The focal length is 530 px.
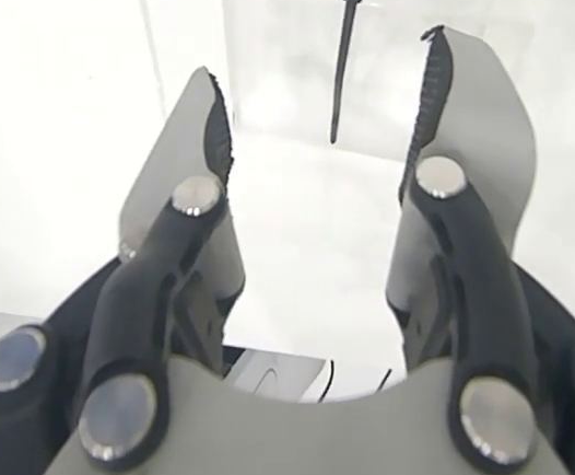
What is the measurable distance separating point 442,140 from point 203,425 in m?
0.06

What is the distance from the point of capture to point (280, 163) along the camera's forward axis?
21.1 cm

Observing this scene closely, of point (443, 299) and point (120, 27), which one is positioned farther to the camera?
point (120, 27)

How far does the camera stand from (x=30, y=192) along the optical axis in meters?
0.28

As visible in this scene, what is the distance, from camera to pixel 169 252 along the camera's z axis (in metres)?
0.07

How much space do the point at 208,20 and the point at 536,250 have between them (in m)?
0.16

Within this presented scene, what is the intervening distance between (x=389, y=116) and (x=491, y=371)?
124 millimetres

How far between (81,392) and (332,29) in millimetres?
123

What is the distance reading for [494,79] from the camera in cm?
8.7

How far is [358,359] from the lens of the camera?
1.083 feet

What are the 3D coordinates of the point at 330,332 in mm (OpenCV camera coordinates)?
(28, 48, 313)

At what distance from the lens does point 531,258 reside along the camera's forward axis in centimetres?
21.6

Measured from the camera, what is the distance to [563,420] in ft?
0.23

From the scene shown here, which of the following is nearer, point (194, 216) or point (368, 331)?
point (194, 216)

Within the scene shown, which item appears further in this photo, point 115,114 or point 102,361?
point 115,114

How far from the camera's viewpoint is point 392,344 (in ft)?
1.00

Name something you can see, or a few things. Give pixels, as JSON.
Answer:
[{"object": "thin black zip tie", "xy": [341, 53]}, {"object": "clear block", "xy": [186, 8]}]

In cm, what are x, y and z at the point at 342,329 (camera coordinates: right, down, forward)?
(3.5, 4.6, 30.7)
